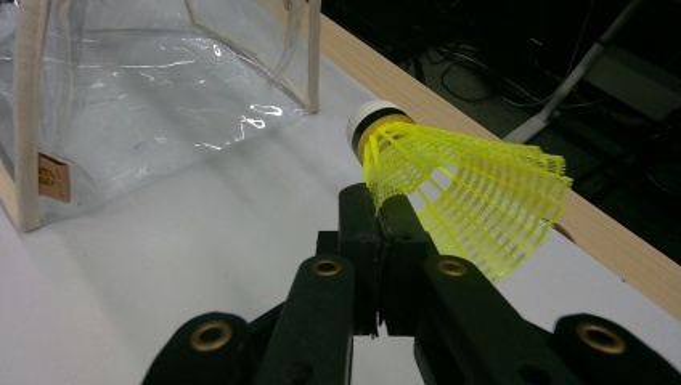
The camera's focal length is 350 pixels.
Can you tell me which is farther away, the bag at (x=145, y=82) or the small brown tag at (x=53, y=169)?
bag

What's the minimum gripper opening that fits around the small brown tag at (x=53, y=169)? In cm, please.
1.8

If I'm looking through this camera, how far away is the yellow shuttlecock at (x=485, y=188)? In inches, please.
4.8

